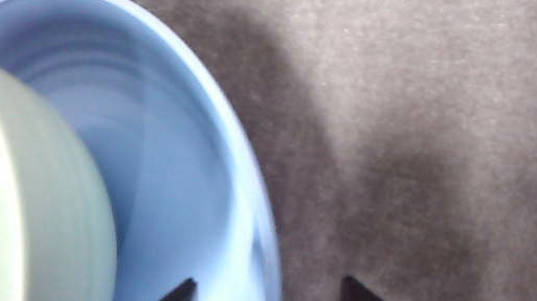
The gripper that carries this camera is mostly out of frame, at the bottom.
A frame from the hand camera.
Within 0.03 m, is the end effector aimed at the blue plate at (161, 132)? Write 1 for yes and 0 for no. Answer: 0
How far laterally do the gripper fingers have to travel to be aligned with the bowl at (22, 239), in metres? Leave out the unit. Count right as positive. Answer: -0.05
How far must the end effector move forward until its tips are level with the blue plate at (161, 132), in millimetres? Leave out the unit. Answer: 55
